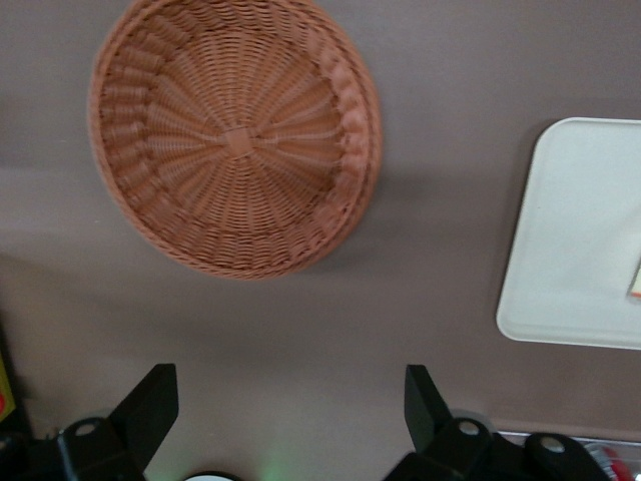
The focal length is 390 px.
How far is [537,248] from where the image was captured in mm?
448

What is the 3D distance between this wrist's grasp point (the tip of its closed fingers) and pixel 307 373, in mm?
399

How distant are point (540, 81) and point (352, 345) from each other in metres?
0.372

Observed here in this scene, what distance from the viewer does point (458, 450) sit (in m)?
0.095

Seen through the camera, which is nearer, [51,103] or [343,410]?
[51,103]

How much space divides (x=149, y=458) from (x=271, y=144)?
13.67 inches

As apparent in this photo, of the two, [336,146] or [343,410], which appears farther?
[343,410]

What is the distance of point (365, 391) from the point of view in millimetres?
545

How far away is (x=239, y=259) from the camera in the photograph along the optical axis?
0.444 meters

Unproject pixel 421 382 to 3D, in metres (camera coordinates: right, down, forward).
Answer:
(0.033, 0.046, 0.130)

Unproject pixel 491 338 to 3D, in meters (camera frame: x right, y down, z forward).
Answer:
(0.217, 0.119, 0.499)

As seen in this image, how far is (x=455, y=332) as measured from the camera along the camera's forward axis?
49.9 centimetres

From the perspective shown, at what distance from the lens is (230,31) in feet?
1.274

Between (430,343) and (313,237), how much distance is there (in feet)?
0.721

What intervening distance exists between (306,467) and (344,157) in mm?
485

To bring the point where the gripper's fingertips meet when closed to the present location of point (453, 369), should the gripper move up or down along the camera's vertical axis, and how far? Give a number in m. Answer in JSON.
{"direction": "down", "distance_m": 0.113}

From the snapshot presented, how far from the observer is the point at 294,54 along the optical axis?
0.389m

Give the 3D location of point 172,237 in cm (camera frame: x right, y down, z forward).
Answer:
(-17.0, -0.9, 43.8)

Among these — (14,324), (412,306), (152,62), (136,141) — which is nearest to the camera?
(152,62)

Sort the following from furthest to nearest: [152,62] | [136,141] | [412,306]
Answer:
[412,306] > [136,141] > [152,62]

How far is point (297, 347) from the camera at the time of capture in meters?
0.528

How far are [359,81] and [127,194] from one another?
27.0 cm

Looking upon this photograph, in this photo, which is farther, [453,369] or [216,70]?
[453,369]

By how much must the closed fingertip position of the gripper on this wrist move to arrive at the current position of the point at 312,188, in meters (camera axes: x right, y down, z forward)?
(0.001, -0.116, 0.271)

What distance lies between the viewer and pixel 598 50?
14.81 inches

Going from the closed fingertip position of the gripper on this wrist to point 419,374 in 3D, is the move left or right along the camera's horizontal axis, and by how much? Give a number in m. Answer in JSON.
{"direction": "right", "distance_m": 0.045}

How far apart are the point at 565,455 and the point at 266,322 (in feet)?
1.475
